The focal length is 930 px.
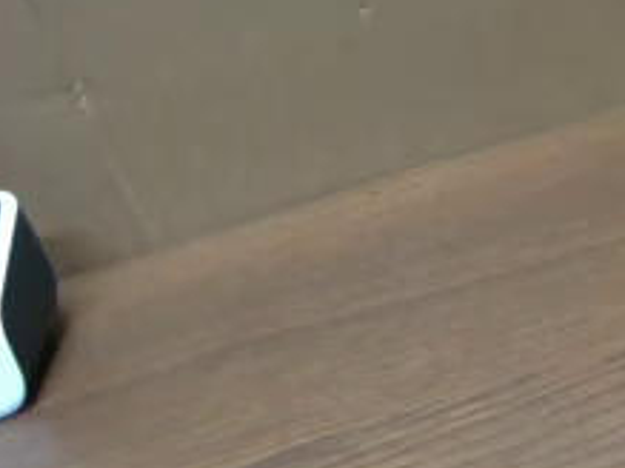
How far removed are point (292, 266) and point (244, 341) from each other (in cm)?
7.5

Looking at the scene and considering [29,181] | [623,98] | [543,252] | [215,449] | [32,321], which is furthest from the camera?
[29,181]

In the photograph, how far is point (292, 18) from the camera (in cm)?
59.7

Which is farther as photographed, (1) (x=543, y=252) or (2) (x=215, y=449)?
(1) (x=543, y=252)

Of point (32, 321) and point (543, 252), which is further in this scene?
point (32, 321)

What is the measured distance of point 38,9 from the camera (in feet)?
1.981

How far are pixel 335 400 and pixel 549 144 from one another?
0.843 feet

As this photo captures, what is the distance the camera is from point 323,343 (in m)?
0.488

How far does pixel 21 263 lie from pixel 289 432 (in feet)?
0.717

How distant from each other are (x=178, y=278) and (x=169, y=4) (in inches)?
6.89

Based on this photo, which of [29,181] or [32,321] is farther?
[29,181]

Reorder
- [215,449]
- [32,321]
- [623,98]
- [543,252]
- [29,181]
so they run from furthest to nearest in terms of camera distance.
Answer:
[29,181] > [623,98] > [32,321] > [543,252] > [215,449]

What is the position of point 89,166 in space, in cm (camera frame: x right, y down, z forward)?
(-14.8, -4.6, 65.1)

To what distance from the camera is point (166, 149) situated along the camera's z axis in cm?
64.3

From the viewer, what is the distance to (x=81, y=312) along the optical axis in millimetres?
624

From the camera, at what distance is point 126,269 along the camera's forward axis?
2.166ft

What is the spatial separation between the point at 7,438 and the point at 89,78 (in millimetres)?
233

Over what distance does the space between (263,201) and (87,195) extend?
120mm

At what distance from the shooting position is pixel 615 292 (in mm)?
432

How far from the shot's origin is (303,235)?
60.7cm

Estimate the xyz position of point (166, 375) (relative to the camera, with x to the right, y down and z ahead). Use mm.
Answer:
(-76, 75, 517)

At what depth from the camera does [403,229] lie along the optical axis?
0.566 meters

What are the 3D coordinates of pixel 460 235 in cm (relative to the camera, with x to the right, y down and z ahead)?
(8.7, 0.1, 53.4)
